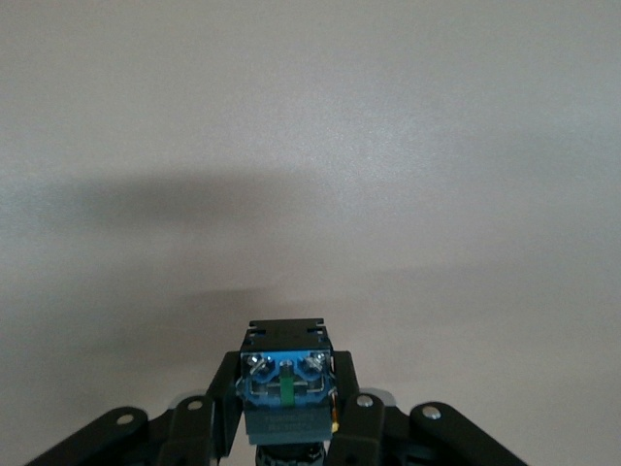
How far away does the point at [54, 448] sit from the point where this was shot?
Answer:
9.6 cm
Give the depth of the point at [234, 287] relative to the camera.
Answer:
23.0 cm
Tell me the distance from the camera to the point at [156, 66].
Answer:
20.7 cm
